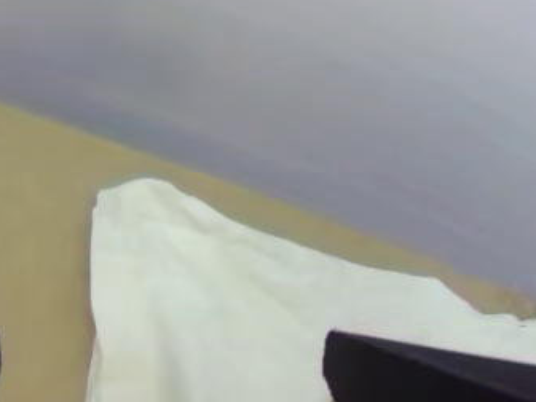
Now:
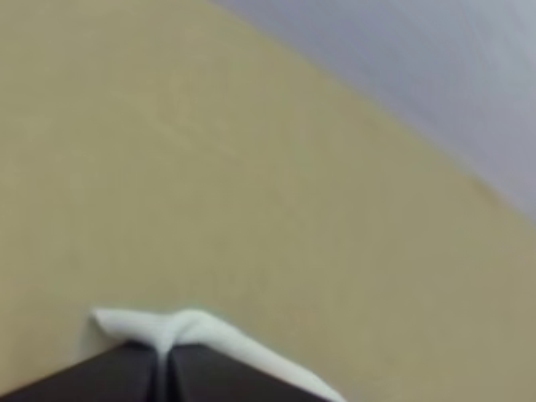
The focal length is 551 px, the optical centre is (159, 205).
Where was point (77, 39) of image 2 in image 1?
[67, 261]
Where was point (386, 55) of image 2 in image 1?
[405, 168]
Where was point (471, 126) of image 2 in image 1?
[502, 219]
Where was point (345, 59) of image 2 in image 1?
[363, 178]
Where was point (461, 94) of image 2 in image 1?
[488, 191]
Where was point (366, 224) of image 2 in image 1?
hidden
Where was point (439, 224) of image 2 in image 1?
hidden
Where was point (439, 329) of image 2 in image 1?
out of view
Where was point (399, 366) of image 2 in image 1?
out of view
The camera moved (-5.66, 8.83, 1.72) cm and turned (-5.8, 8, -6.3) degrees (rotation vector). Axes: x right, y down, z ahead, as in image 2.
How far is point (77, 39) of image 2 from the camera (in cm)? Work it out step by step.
Match in image 1: (67, 261)
Lens distortion: too large to triangulate
Depth by eye ~ 30.6 cm
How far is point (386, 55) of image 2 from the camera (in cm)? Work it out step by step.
Match in image 1: (405, 168)
Lens distortion: too large to triangulate
Depth by eye ~ 52.0 cm
